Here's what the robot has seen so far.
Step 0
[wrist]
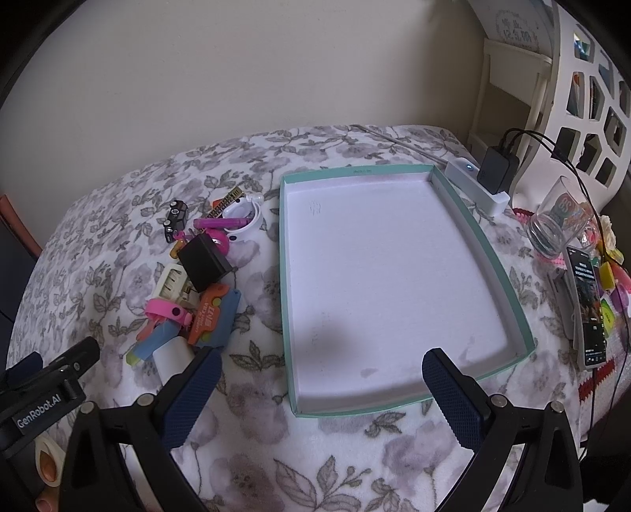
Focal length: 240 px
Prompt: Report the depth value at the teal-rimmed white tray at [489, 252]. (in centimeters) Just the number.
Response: 22.5

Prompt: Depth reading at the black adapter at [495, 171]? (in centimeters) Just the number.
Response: 24.6

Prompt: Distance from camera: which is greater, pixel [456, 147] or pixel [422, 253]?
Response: pixel [456, 147]

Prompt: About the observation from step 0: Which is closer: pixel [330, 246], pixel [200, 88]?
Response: pixel [330, 246]

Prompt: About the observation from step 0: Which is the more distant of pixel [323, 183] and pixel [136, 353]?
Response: pixel [323, 183]

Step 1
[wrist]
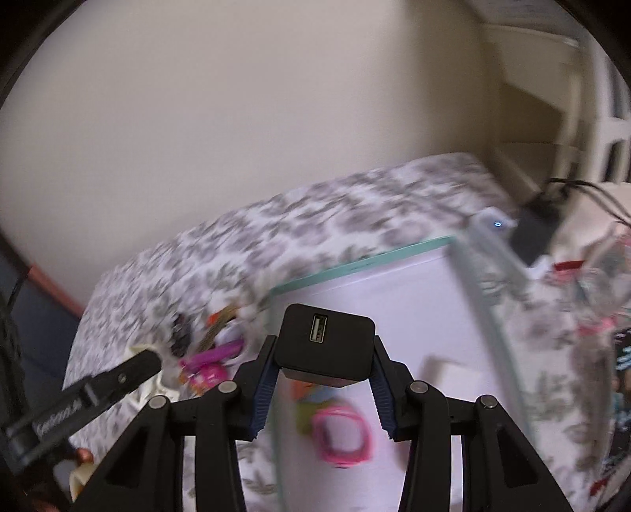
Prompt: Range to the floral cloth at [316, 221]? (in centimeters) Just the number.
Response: 37.9

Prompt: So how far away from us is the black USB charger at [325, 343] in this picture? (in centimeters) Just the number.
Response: 9.9

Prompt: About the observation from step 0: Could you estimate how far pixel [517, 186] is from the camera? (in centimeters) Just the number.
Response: 28.2

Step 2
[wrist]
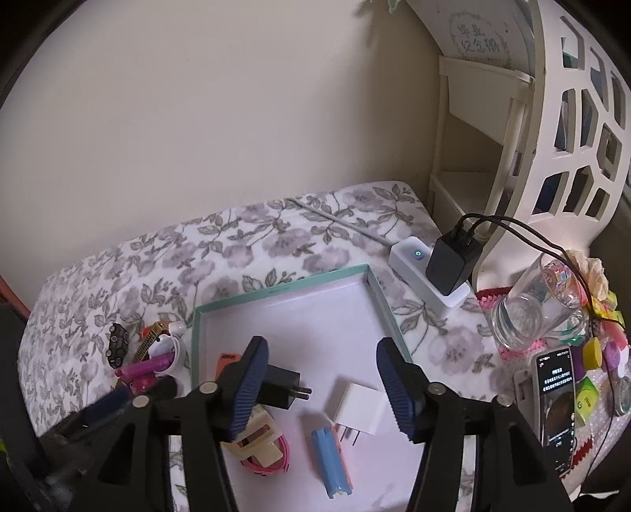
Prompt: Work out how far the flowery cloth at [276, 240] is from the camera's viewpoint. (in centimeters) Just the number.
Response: 37.7

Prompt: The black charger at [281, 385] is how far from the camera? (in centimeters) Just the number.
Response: 20.4

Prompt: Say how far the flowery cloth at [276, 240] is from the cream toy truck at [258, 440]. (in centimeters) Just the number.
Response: 28.7

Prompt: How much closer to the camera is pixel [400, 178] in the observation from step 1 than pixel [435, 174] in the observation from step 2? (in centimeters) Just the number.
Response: 7.5

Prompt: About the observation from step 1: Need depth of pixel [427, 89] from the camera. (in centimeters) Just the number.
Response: 30.1

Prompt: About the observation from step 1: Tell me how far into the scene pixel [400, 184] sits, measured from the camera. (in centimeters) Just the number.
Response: 36.9

